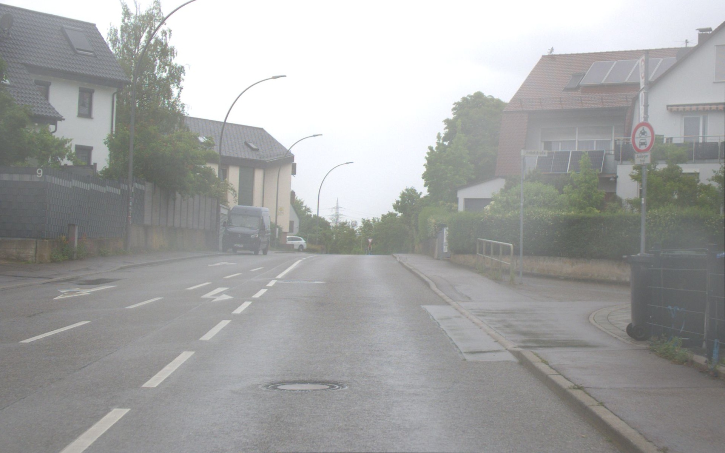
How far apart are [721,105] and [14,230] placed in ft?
106

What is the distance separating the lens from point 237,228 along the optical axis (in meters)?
69.5

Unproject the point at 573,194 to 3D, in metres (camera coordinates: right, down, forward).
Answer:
(8.07, -1.04, 49.02)

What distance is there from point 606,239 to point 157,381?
28510 millimetres

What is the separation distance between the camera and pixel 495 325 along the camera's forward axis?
59.2 ft

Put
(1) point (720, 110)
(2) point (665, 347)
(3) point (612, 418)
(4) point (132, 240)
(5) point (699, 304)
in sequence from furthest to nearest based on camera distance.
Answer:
(1) point (720, 110) → (4) point (132, 240) → (2) point (665, 347) → (5) point (699, 304) → (3) point (612, 418)

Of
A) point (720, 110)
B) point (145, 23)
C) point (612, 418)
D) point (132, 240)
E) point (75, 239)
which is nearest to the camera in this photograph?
point (612, 418)

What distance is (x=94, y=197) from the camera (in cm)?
4173

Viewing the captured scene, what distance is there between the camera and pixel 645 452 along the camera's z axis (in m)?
8.04

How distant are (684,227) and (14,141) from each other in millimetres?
19697

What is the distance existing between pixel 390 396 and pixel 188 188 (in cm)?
4760

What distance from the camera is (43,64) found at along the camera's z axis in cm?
5763

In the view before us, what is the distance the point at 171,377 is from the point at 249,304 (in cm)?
1013

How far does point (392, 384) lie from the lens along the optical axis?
465 inches

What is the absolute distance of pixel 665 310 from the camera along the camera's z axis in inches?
560

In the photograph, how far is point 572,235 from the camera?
39165mm

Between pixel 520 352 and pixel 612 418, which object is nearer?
pixel 612 418

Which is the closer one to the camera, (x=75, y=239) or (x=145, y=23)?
(x=75, y=239)

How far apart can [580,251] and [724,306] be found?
27.5 metres

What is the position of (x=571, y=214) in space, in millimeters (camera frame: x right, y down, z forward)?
(6425, -235, 39281)

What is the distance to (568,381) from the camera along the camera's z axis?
11486 millimetres

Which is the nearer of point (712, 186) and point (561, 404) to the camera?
point (561, 404)

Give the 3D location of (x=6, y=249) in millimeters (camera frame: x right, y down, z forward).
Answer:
(-10136, 783, 37105)
